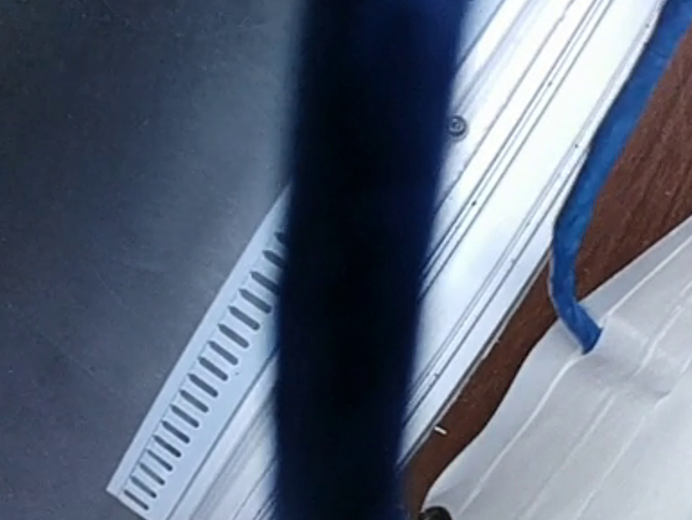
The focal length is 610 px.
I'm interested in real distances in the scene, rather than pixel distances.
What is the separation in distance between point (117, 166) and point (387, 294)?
0.16 m

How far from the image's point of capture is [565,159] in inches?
11.42

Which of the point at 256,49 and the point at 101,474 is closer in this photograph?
the point at 256,49

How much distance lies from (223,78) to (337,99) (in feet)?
0.20

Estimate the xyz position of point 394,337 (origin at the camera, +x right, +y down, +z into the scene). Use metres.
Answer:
(0.024, 0.039, 0.306)

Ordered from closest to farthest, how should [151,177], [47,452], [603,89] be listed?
[603,89]
[151,177]
[47,452]

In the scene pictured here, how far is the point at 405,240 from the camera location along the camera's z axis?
0.30 metres

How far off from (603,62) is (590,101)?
0.02 meters

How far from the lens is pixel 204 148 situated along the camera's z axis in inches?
11.97

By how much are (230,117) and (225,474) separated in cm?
19.0

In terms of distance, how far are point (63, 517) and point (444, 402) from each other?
0.805 feet

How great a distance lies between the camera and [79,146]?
0.31 meters

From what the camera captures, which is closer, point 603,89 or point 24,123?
point 603,89

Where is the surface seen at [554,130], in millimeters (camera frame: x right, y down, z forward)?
(104, -64, 289)

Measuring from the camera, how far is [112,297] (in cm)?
31.6

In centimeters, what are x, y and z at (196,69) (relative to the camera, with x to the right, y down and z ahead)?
(-7.9, -9.7, 30.1)

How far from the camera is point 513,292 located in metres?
0.30

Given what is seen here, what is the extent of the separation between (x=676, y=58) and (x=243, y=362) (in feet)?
0.92

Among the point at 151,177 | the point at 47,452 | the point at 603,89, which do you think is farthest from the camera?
the point at 47,452

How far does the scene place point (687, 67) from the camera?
279 mm

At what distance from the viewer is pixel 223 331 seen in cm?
31.2

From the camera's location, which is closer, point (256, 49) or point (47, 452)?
point (256, 49)

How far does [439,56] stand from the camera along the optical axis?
0.29 meters
